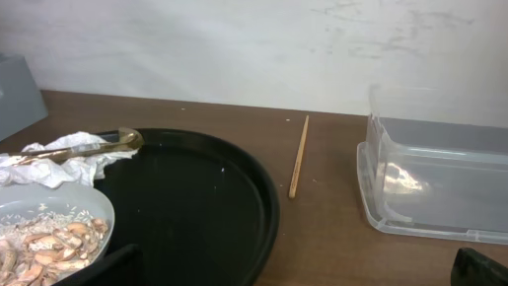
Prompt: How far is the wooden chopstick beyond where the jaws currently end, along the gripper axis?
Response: about 424 millimeters

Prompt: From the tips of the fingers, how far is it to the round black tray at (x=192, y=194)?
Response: about 317 millimeters

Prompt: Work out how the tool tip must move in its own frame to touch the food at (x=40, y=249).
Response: left: 237 millimeters, down: 137 millimeters and forward: 152 millimeters

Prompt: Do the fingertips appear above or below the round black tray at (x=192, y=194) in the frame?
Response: below

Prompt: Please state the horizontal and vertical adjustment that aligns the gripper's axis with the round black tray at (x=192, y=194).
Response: left: 128 millimeters and down: 143 millimeters

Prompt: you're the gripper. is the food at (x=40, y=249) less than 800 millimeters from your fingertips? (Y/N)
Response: Y

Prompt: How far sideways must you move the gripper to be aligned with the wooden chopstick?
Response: right: 7 millimeters

